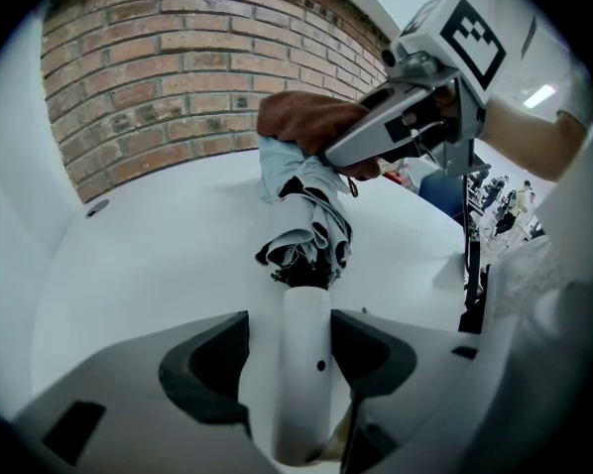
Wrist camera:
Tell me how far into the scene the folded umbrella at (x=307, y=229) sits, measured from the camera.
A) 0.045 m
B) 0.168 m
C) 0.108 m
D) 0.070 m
C)
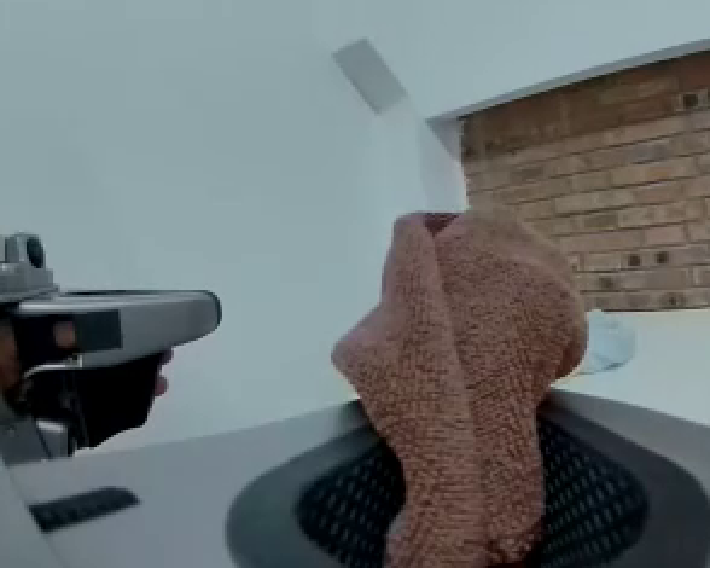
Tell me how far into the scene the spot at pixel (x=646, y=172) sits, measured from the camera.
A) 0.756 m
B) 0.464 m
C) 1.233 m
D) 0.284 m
A)
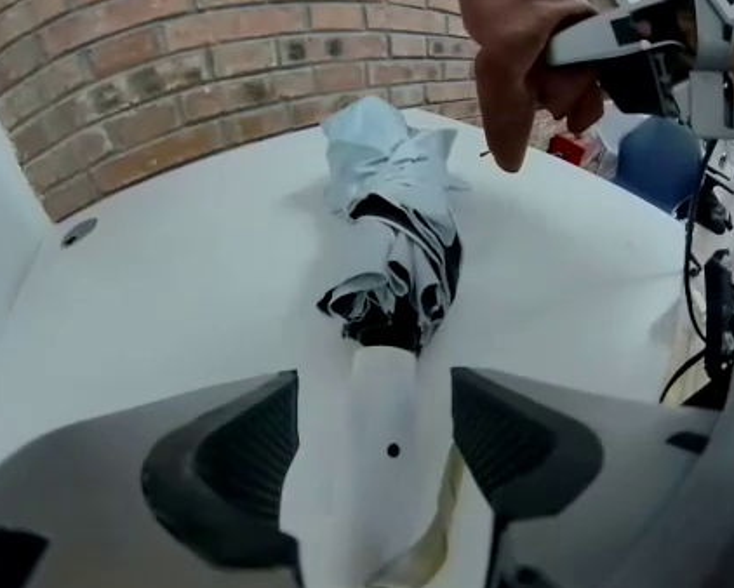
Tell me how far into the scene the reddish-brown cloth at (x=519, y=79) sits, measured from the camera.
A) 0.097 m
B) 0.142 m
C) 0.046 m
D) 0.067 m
B)
